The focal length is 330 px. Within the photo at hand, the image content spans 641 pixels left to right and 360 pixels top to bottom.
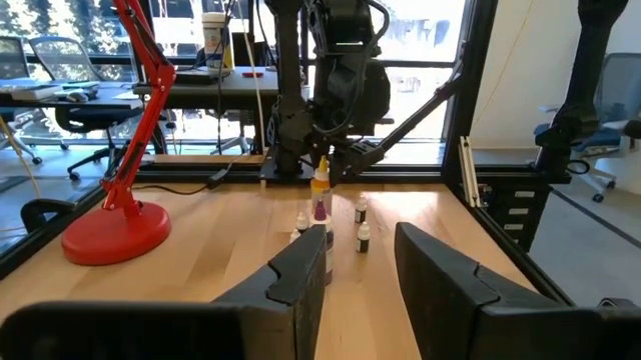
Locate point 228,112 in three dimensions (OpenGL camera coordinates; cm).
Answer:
(-34.1, 25.7, -117.0)

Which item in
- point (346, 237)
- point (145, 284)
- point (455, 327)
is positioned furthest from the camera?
point (346, 237)

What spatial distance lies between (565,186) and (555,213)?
1.885ft

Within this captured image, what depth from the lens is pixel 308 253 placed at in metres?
0.082

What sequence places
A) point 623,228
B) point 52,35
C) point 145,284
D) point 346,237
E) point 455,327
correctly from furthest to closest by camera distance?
point 52,35 → point 623,228 → point 346,237 → point 145,284 → point 455,327

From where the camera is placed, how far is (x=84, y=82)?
9.395 ft

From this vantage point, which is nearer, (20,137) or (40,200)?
(40,200)

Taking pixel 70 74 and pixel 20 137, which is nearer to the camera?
pixel 70 74

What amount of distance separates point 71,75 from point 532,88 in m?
4.341

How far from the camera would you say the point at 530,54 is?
9.655 feet

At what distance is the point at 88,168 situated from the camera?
2959mm

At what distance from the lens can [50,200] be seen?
1.920 feet

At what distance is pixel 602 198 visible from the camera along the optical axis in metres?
2.441

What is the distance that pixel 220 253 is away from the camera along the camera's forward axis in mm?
491

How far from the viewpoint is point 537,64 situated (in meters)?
2.979

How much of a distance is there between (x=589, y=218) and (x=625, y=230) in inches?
7.51

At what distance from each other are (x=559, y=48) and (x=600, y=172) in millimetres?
1177

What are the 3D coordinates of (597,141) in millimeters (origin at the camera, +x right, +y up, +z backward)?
(2061, 317, -2411)

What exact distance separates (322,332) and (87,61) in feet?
12.209

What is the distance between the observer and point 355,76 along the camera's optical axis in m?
0.396

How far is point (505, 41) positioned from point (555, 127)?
274.1cm

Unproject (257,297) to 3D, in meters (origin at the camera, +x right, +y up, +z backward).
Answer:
(-0.012, -0.021, -0.061)

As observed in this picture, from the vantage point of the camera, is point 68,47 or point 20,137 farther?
point 20,137
